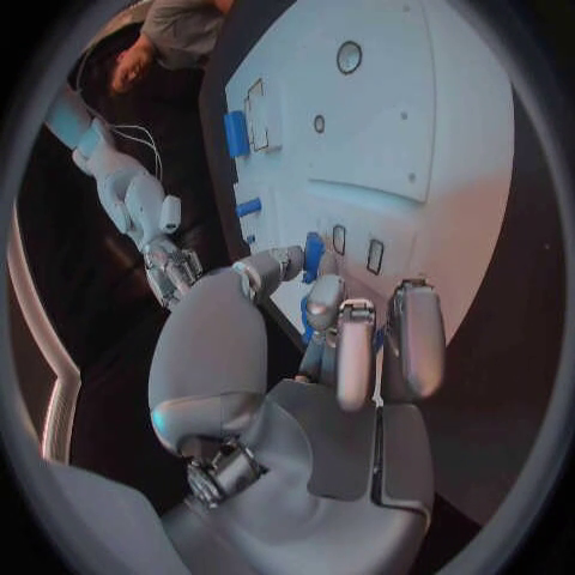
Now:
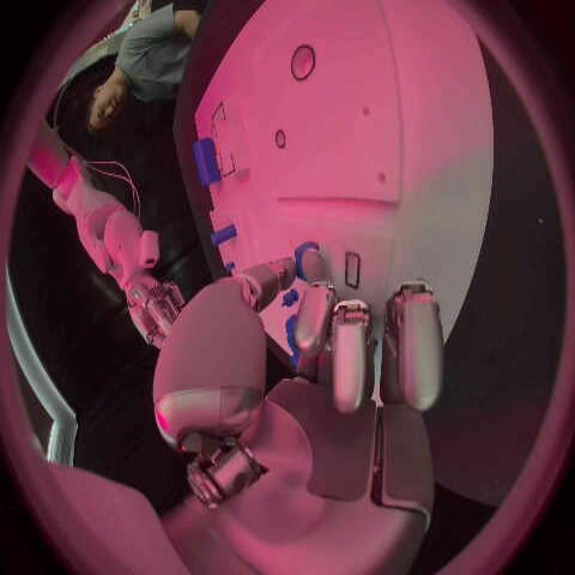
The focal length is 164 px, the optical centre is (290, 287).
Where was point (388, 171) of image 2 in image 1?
[418, 173]
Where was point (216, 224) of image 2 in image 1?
[239, 196]
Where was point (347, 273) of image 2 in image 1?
[370, 259]
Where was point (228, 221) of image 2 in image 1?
[253, 194]
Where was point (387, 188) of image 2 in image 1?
[416, 188]
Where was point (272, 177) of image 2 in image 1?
[306, 159]
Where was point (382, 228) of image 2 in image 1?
[407, 223]
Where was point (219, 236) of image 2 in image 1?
[242, 208]
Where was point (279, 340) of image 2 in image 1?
[293, 318]
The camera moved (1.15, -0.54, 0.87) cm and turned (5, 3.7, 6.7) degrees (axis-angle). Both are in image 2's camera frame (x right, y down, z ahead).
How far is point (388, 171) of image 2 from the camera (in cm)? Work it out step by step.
Same point in image 1: (418, 173)
Lens distortion: too large to triangulate
Depth by eye ~ 7.0 cm
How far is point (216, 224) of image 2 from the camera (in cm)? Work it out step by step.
Same point in image 1: (239, 196)
Lens distortion: too large to triangulate
Depth by eye ~ 30.0 cm
